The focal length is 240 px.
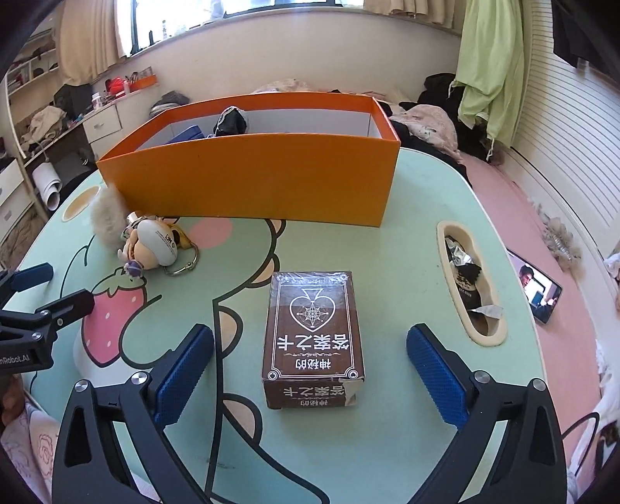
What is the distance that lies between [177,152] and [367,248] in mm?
139

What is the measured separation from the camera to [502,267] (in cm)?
14.1

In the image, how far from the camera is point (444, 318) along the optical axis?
11.8 centimetres

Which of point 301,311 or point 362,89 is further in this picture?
point 362,89

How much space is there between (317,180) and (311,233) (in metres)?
0.038

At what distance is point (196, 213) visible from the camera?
0.169 meters

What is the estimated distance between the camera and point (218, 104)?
20.3 centimetres

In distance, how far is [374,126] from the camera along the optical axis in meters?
0.187

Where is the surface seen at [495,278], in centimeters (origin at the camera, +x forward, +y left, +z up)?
(13.4, -13.7, -1.4)

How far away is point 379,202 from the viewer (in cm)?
14.6

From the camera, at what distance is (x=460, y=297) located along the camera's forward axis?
0.413 ft

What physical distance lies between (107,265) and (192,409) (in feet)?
0.457

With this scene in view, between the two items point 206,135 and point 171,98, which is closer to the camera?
point 206,135

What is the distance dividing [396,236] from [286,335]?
11.0 cm

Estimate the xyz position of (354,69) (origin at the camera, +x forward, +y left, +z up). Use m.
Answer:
(0.932, -0.241, 0.984)

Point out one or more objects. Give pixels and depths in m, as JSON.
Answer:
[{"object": "card box", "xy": [314, 337], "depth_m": 0.092}]

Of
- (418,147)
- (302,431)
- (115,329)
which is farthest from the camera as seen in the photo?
(418,147)

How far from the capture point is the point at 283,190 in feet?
0.481
